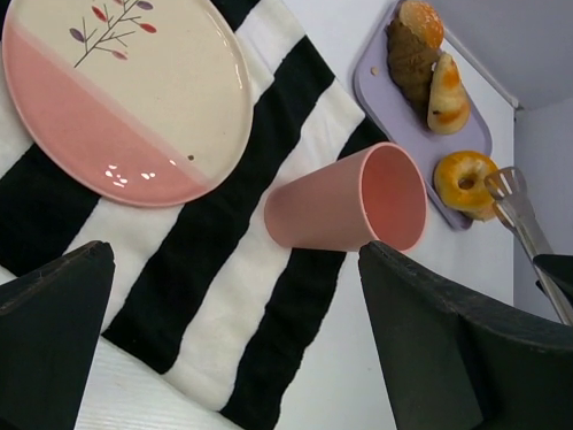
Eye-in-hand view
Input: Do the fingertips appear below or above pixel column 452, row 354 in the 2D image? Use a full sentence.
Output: In the 2D image, the fingertips are above pixel column 452, row 354.
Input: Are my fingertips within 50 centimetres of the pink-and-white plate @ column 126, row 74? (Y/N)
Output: Y
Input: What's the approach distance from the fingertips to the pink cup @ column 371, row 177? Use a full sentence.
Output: The fingertips would draw level with the pink cup @ column 371, row 177 after a forward move of 179 millimetres.
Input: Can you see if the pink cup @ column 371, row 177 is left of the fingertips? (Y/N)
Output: N
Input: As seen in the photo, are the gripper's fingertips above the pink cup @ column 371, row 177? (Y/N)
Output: N.
